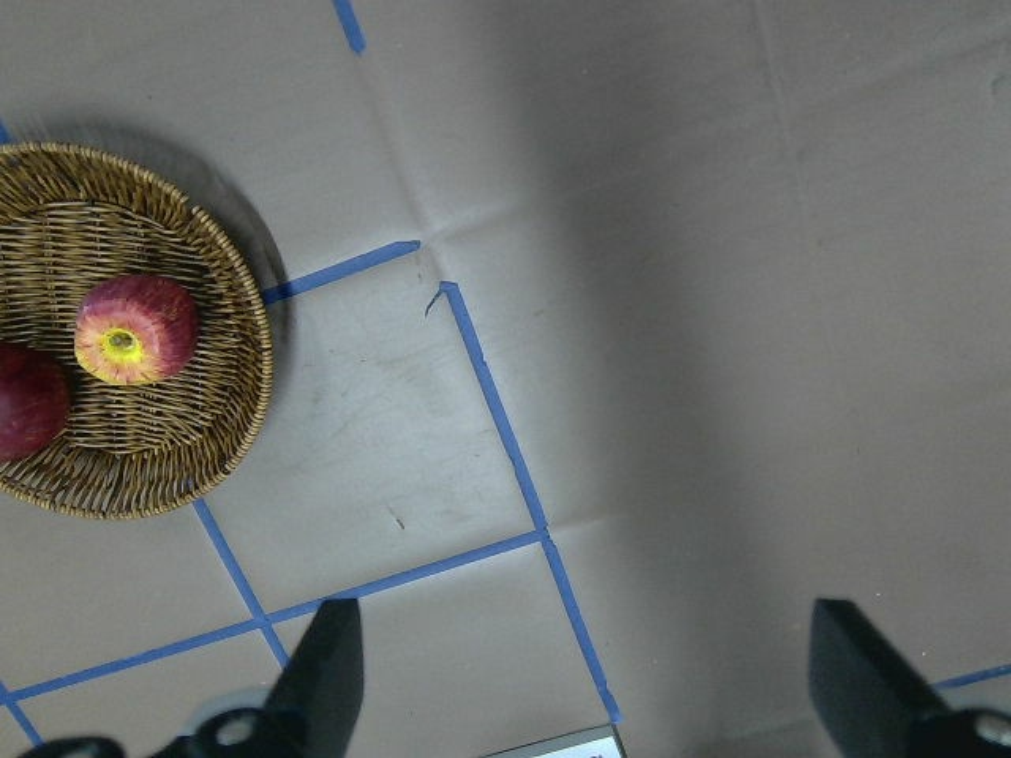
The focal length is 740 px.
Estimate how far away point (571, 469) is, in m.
0.549
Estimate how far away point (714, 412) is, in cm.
53.4
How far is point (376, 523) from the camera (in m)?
0.564
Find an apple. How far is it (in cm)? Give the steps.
Pixel: (138, 322)
Endpoints: (136, 275), (136, 382)
Size in pixels = 382 - 275 = 107 px
Actual size: about 6.5 cm
Distance from the camera = focal length * actual size / size in pixels = 740 * 6.5 / 107 = 45.0 cm
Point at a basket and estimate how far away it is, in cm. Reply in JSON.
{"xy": [89, 217], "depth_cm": 48.1}
